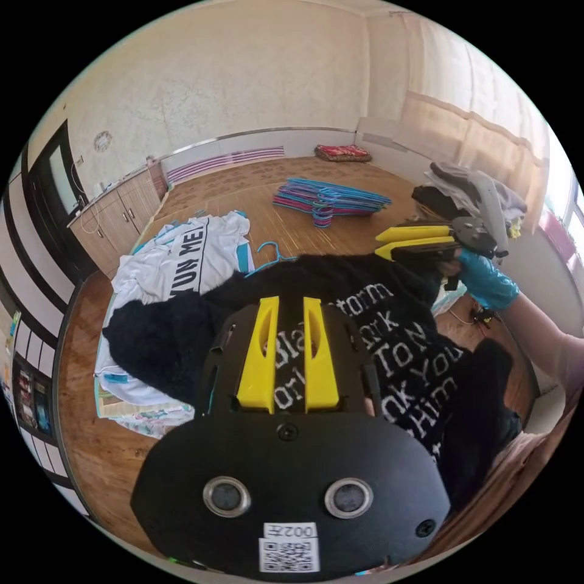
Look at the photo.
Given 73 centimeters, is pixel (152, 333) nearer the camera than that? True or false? True.
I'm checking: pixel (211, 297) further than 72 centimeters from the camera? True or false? False.
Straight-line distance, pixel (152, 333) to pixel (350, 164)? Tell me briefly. I get 197 centimeters.
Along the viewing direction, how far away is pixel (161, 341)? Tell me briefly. Approximately 29 centimeters.
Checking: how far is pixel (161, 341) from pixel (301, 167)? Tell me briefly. It's about 158 centimeters.
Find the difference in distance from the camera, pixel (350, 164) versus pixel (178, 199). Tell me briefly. 39 centimeters more distance.
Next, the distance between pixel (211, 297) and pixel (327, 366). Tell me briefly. I get 35 centimeters.
